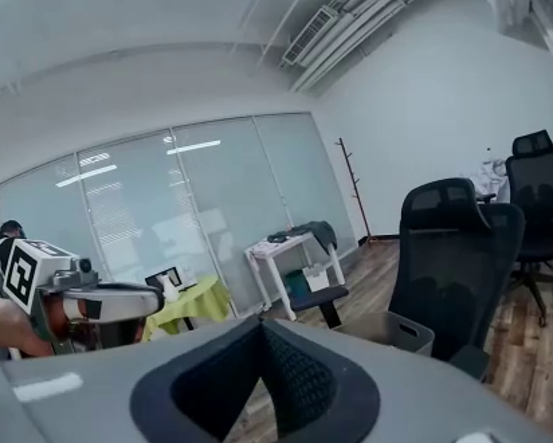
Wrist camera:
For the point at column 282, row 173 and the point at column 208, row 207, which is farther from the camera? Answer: The point at column 282, row 173.
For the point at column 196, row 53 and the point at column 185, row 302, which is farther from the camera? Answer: The point at column 196, row 53.
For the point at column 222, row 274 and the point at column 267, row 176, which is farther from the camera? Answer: The point at column 267, row 176.
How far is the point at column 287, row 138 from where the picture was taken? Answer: 2.82 meters.
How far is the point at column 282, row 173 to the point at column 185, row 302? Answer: 2.01 meters.
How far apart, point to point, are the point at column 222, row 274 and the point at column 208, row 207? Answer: 0.78 meters.
